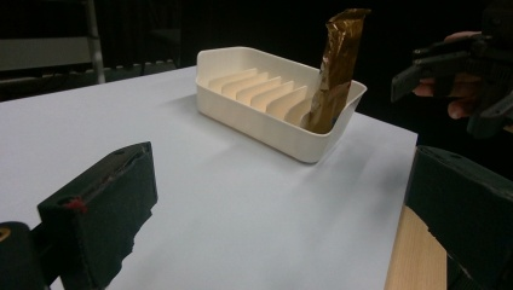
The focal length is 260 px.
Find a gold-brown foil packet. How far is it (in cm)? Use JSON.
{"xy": [335, 81], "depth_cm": 29.7}
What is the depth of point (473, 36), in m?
0.267
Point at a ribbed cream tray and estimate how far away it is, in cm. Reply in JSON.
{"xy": [257, 87], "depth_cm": 38.6}
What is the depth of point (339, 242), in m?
0.243
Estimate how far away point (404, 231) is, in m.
0.280
